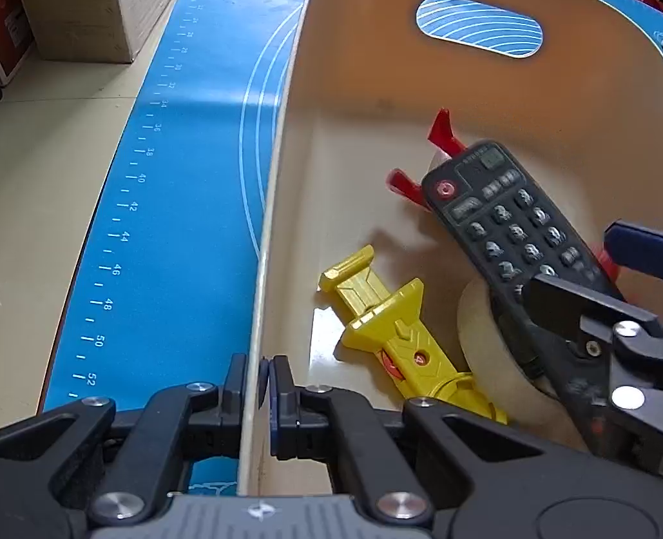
Query: More than 30 cm between the camera and point <517, 173>?
Result: no
Query: Estimate the distance between the camera and point <417, 255>. No need to be exact.
Result: approx. 25 cm
Query: Could you estimate how much farther point <359, 0> is from the camera than point <629, 256>? No need to be exact.
Result: approx. 6 cm
Query: Find the distance between point <116, 464> and the camera. No need to be exact.
Result: approx. 7 cm
Query: Depth reading at point <552, 407>? No need to be exact.
Result: approx. 18 cm
Query: Looking at this photo, what's the depth of point <167, 493>? No need to be exact.
Result: approx. 6 cm
Query: What is the true 3D distance from point <517, 173> to point <552, 407>? No need to be exact.
Result: approx. 11 cm
